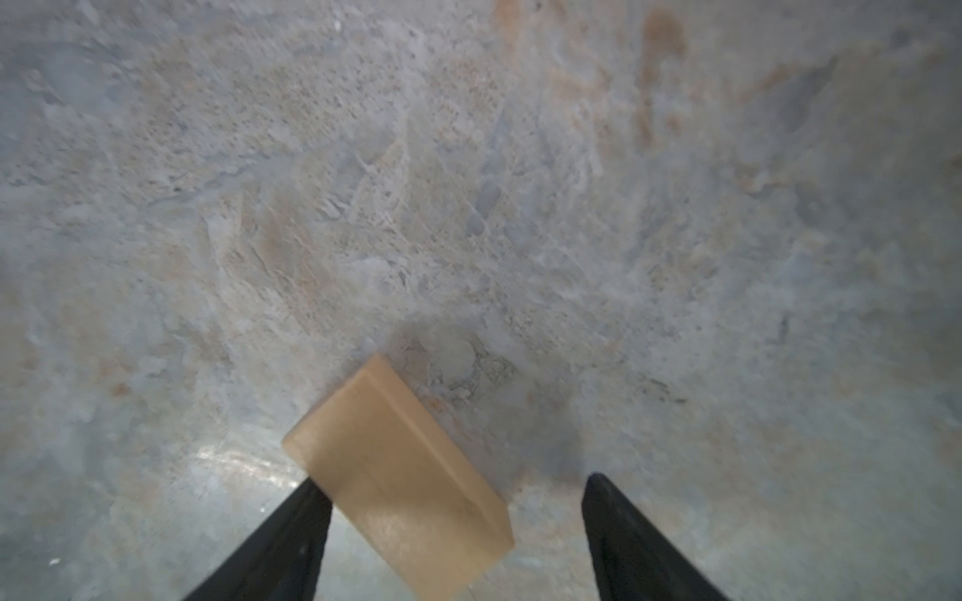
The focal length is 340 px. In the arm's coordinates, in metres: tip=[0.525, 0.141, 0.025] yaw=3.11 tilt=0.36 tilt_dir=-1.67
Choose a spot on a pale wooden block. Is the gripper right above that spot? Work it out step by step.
Pale wooden block: pixel (369, 443)
Where the gripper would land: (462, 492)
Offset right in the image ≈ -0.024 m
Offset up in the image ≈ 0.020 m
Image right, in the arm's axes = (cos(yaw), sin(yaw)) = (cos(3.11), sin(3.11)) = (-1.000, 0.032)
Image up, in the arm's axes = (-sin(yaw), cos(yaw)) = (-0.032, -1.000)
Move = offset right · image right + offset up · image up = -0.024 · (-1.000, 0.032) + 0.020 · (-0.032, -1.000) = (0.023, -0.021) m
Target = tip + move = (0.525, 0.141) + (0.023, -0.021) = (0.548, 0.120) m
Length of the move = √(0.023² + (-0.021)²) = 0.031 m
Lined up (within 0.02 m)? 0.031 ≥ 0.02, so no
